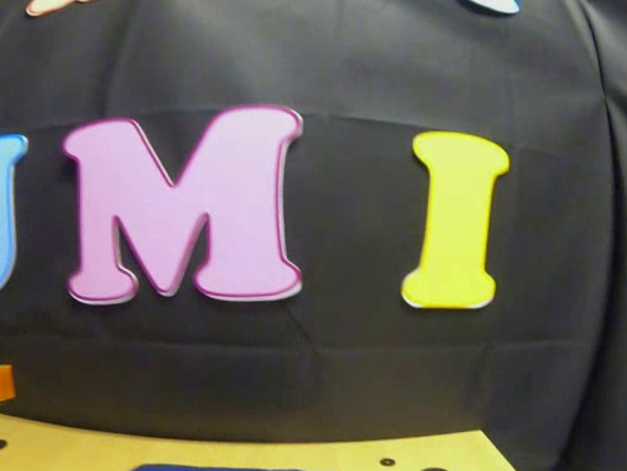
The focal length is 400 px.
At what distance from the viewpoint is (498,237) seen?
0.57m

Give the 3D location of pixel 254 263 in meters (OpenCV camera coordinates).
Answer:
(-0.083, 0.043, 0.541)

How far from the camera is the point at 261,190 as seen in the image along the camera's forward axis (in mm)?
538

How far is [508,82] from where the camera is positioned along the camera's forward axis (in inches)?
23.18

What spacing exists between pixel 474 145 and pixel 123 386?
0.73 meters

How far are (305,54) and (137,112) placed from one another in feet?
0.88

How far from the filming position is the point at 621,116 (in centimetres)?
59.7

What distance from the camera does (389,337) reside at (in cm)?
56.7

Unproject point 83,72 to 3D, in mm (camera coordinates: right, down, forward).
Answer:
(-379, -332, 517)

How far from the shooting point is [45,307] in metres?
0.53

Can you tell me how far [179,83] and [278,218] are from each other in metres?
0.29

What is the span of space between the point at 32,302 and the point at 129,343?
0.650 ft

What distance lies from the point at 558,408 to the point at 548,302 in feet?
0.82

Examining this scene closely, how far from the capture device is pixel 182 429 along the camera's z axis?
583 mm

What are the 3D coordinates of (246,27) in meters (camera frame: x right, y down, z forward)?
(-0.110, -0.387, 0.540)

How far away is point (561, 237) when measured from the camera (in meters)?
0.58

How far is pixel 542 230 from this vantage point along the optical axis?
581 millimetres

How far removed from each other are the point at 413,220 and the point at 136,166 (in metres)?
0.41
